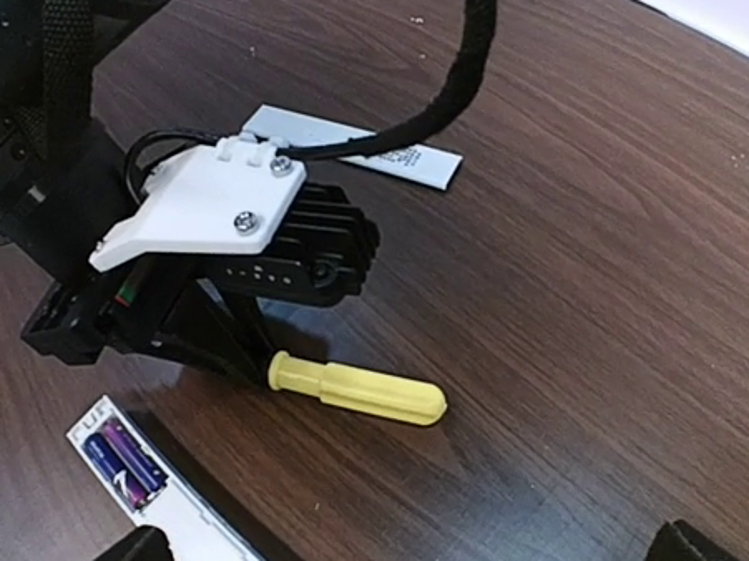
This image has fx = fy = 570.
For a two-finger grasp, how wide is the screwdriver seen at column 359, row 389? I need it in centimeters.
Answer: 1.9 cm.
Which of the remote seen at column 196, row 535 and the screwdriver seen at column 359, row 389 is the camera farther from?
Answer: The screwdriver.
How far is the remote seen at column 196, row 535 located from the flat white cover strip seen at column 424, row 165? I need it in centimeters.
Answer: 23.9 cm.
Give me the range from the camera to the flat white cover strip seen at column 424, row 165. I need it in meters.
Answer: 0.338 m.
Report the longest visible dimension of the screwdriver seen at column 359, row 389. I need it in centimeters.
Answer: 8.3 cm.
